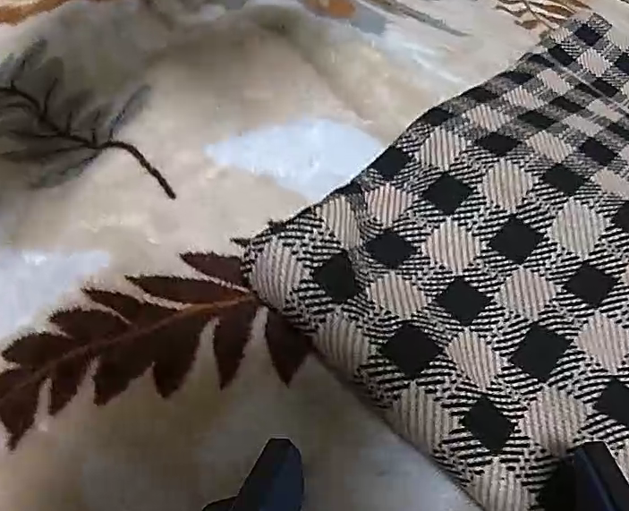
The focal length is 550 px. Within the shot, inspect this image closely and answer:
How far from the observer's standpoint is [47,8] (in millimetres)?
254

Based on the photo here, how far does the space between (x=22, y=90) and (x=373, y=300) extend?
17.0 cm

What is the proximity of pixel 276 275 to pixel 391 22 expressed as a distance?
190 millimetres

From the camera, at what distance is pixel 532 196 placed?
163 mm

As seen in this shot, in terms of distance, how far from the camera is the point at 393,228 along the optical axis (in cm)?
15.7

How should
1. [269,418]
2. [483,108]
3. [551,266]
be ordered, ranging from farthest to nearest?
[483,108] → [551,266] → [269,418]

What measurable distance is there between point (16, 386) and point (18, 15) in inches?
9.31

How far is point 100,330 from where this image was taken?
5.39 inches

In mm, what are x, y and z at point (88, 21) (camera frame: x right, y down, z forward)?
(-118, -116, 243)

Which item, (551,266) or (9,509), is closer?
(9,509)

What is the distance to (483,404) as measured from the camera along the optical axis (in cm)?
12.7

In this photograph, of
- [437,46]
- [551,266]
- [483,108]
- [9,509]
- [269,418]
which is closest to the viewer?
[9,509]

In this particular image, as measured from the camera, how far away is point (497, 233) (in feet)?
0.52

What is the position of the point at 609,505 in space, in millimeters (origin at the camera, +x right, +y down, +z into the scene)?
(51, 44, 80)

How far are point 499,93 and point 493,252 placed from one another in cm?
8.7

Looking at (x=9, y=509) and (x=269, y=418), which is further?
(x=269, y=418)

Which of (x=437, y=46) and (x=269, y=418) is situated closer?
(x=269, y=418)

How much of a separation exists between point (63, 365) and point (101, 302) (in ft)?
0.07

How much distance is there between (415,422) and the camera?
5.00 inches

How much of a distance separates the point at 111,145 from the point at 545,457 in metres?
0.17

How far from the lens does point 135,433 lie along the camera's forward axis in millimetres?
115

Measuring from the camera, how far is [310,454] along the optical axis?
12.2 cm

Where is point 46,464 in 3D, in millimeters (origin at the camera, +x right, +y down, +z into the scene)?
(-61, 43, 105)
